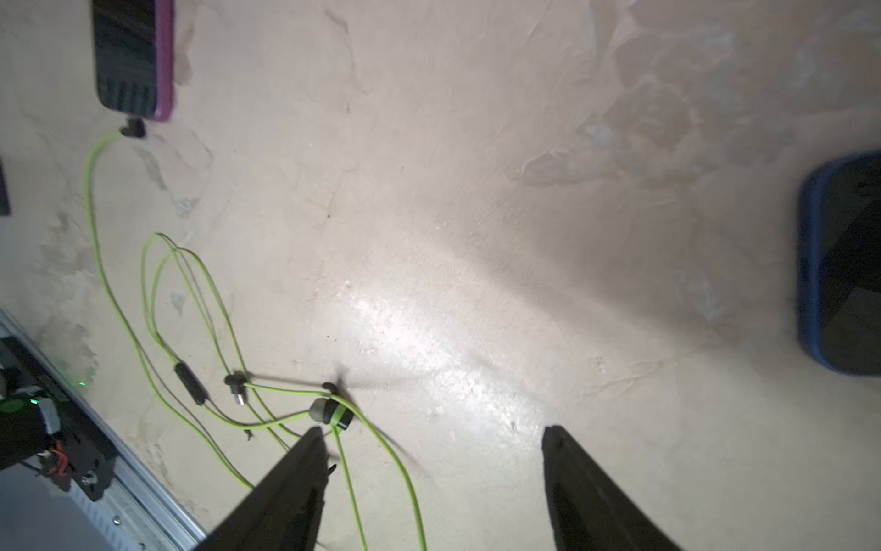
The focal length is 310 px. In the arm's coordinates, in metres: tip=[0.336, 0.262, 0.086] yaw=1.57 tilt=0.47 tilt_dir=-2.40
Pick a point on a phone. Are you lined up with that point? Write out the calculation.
Phone: at (133, 25)
Spot straight below the gripper: (482, 359)
Offset right in the picture: about -0.233 m
Offset up in the picture: about 0.187 m
Picture right, in the arm's axes = (cos(yaw), sin(yaw)) = (cos(1.57), sin(1.57)) = (0.001, 1.000)
Picture up, in the arm's axes = (-sin(yaw), cos(yaw)) = (-1.000, 0.001)
Move = offset right * picture right + offset up * picture up = -0.233 * (0.001, 1.000) + 0.187 * (-1.000, 0.001) = (-0.187, -0.233) m
Target = tip + move = (0.336, 0.262) + (-0.187, -0.233) = (0.149, 0.029) m
Length of the move = sqrt((-0.187)^2 + (-0.233)^2) = 0.299 m
Lined up (within 0.02 m)? 0.299 >= 0.02, so no
